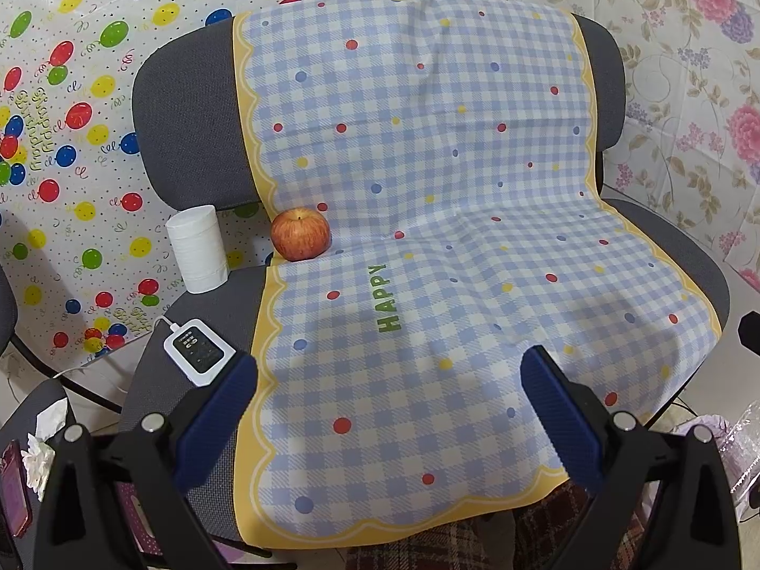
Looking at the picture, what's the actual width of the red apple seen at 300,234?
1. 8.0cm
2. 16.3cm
1.
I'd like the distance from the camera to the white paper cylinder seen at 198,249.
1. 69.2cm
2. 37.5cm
2.
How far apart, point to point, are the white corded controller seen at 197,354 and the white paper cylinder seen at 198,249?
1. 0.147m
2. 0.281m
1.
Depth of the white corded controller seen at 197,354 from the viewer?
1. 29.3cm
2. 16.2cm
1.
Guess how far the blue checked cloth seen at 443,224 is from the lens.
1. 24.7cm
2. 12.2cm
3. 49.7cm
3.
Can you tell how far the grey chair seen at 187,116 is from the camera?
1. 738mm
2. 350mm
2.
